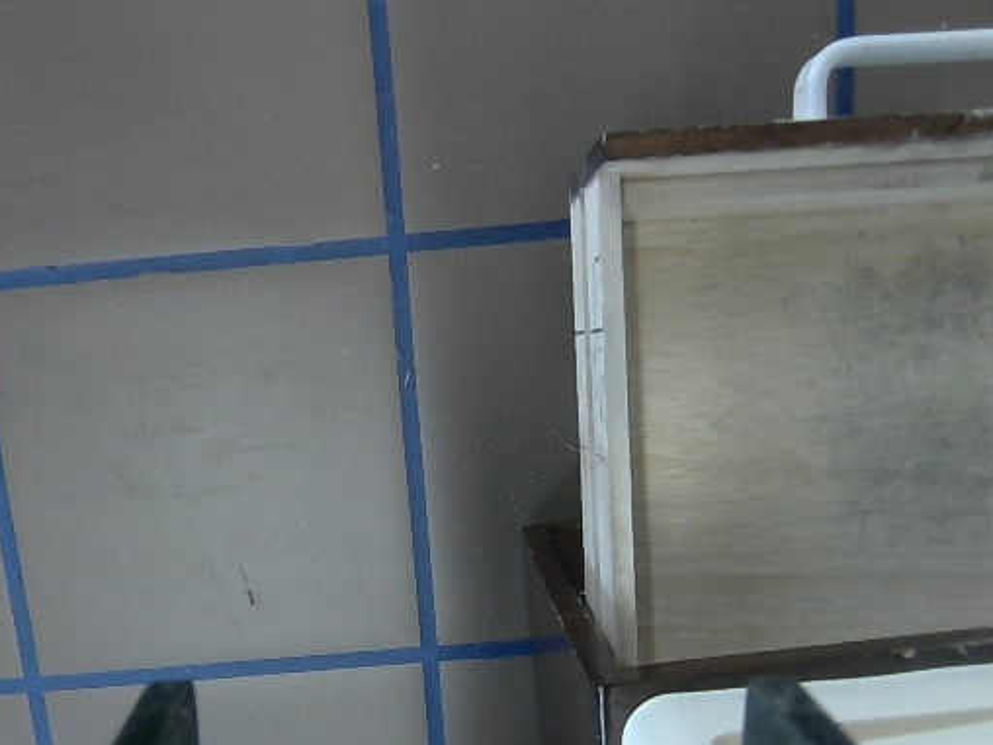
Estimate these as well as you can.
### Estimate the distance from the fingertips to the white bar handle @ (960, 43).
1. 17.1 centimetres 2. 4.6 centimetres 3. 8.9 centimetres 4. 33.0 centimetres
4.

